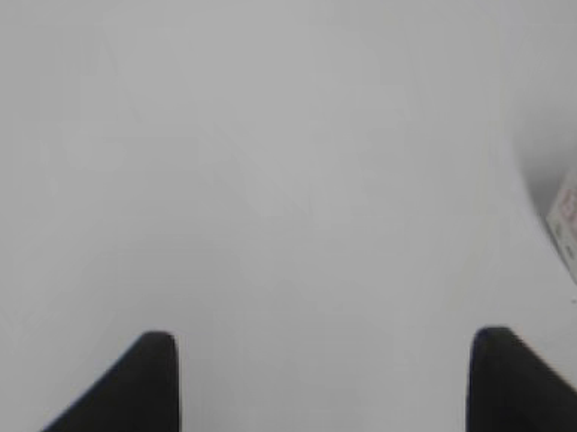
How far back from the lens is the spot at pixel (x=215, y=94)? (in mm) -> About 508 mm.
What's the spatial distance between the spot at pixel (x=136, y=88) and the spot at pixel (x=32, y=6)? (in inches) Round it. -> About 5 in.
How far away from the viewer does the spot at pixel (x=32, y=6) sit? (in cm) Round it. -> About 58 cm.
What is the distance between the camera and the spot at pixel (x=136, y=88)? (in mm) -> About 514 mm.
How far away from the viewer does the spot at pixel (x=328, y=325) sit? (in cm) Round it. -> About 40 cm.
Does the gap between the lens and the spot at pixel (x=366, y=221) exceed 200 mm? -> Yep.
